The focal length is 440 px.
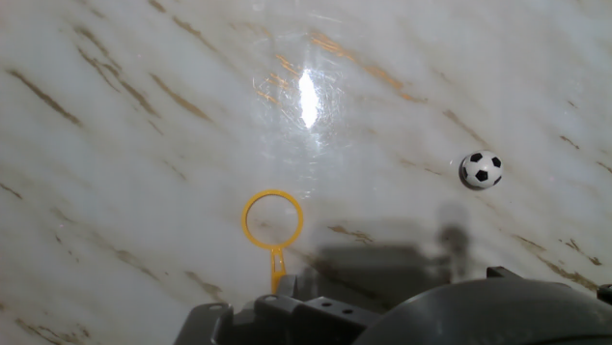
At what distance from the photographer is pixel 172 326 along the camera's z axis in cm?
43.3

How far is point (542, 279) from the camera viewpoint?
42.5cm

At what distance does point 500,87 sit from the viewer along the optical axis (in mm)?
423

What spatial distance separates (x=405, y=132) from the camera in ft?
1.395

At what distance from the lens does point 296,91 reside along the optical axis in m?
0.427

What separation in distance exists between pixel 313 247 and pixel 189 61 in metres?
0.218

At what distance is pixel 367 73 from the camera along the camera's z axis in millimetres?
425

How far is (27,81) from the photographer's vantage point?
0.431m

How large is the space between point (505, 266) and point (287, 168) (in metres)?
0.234

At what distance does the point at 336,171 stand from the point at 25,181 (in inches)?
11.98

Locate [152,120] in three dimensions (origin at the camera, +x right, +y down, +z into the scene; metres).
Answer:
(-0.150, -0.051, 0.430)

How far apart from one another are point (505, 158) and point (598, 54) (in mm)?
136

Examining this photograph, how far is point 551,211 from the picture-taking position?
0.424 m

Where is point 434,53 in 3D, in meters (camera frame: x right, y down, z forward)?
(0.125, -0.115, 0.423)

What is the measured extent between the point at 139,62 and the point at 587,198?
0.456 m

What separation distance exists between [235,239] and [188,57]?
0.599 ft

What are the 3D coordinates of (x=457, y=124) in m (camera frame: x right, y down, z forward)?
(0.147, -0.047, 0.424)

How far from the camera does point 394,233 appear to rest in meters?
0.427
